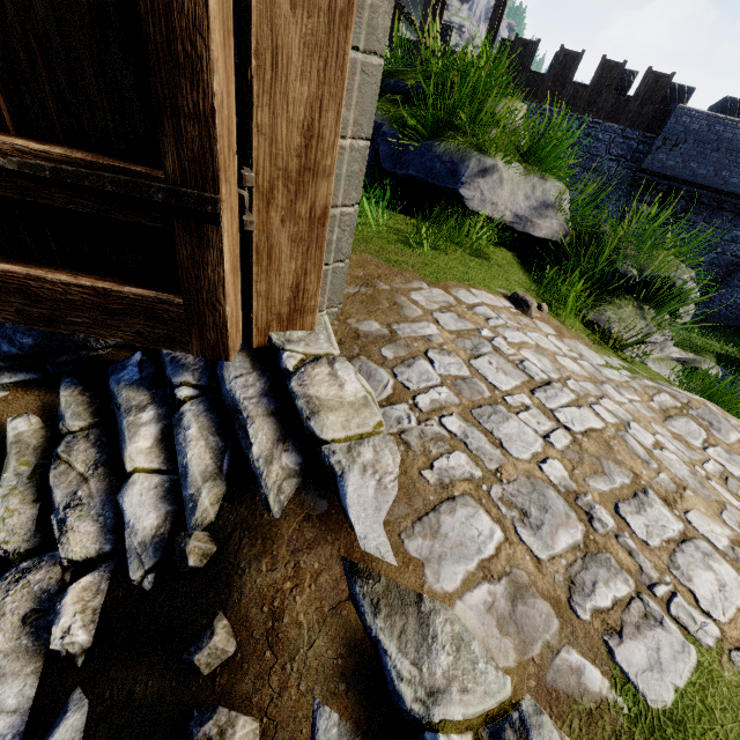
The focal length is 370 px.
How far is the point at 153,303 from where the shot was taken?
1833 millimetres

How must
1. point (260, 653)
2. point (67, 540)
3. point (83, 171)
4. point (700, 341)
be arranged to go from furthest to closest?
point (700, 341) → point (67, 540) → point (83, 171) → point (260, 653)

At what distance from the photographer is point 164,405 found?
231 cm

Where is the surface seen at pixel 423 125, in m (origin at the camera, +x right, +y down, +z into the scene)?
(0.70, -3.19, 4.83)

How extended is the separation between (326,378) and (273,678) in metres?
1.36

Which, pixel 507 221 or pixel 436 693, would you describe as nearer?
pixel 436 693

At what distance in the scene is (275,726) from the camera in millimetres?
1216

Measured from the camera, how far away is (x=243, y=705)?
1261mm

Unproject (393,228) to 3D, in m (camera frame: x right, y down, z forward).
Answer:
(0.28, -1.68, 4.38)

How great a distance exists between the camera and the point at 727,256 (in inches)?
768

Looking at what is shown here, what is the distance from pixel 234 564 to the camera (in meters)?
1.53

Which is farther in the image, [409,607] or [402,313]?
[402,313]

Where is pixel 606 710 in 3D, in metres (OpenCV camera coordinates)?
(0.83, 1.19, 1.29)

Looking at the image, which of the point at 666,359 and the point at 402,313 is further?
the point at 666,359

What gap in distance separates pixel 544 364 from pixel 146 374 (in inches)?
112

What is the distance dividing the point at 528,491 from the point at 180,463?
1.81 meters

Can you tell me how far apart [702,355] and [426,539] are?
53.3 feet

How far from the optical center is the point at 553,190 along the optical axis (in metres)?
5.09

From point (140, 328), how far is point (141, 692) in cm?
156

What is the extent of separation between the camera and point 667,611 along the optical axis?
1.56 m

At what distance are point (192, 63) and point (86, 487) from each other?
206 centimetres

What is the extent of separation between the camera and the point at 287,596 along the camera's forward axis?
142cm

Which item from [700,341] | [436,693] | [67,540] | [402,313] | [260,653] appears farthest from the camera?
[700,341]
